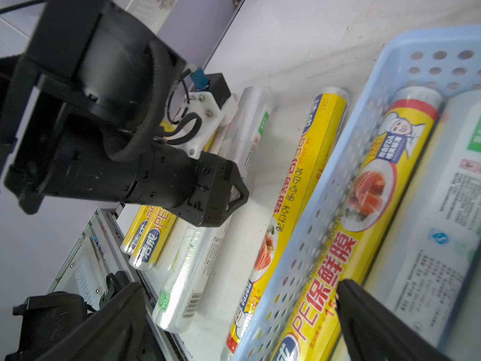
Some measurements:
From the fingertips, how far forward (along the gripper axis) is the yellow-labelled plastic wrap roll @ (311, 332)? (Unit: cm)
3.3 cm.
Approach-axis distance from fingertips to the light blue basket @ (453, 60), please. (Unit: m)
0.124 m.
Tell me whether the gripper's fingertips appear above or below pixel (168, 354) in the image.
Above.
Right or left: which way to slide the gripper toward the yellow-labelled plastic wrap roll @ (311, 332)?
Right.
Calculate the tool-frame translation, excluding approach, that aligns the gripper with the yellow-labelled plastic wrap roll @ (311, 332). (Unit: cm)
5.9 cm to the right, 9.4 cm down.
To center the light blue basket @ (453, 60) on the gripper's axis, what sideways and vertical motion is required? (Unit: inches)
6.8 in to the right, 3.7 in up.
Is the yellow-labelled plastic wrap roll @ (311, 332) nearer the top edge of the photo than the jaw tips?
No.
